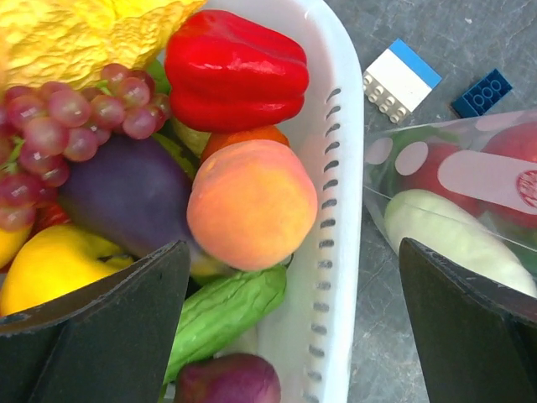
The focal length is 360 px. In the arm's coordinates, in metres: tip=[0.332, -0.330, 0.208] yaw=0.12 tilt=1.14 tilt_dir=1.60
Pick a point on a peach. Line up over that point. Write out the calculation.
Peach: at (251, 214)
Spot straight below the gripper: (276, 260)
Error right in the image: about -0.015 m
Error up in the image: about 0.022 m
Image right, in the arm's axes = (cos(yaw), sin(yaw)) = (cos(0.12), sin(0.12)) = (0.993, 0.120)
Image up, in the arm's axes = (-sin(yaw), cos(yaw)) = (-0.120, 0.993)
Move = error right * image right + error up * image up = -0.015 * (0.993, 0.120) + 0.022 * (-0.120, 0.993) = (-0.018, 0.020) m
New position = tip + move = (0.332, -0.330) + (-0.018, 0.020) = (0.314, -0.310) m
Length of the move = sqrt((-0.018)^2 + 0.020^2) = 0.027 m
Lined up before the move (within 0.02 m)? 0.027 >= 0.02, so no
